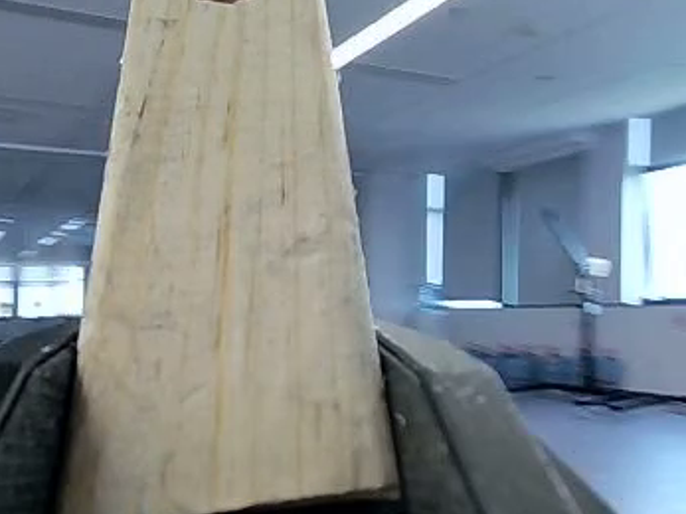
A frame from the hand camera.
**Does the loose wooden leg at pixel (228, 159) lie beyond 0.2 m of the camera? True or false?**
false

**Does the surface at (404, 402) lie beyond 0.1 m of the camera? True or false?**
false

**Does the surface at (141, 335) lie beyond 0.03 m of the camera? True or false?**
true

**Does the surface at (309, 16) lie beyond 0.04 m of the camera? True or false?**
true

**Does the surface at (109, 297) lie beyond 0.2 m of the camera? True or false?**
false

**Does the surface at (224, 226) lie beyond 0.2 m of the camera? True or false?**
false

